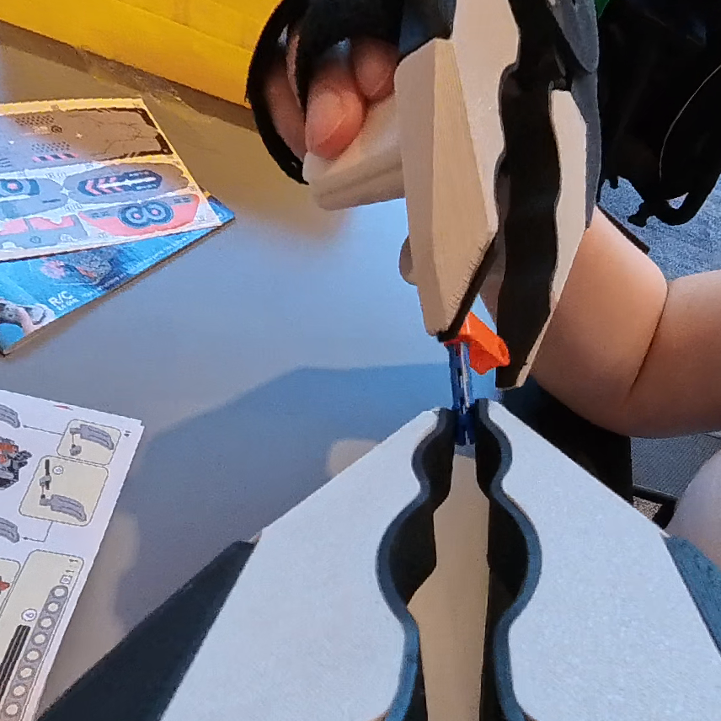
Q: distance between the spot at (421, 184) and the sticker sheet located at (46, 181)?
41.5cm.

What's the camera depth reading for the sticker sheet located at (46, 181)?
51.0cm.

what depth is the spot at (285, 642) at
7.8cm.

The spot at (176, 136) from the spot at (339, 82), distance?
41.0cm.

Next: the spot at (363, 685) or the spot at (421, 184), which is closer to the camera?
The spot at (363, 685).

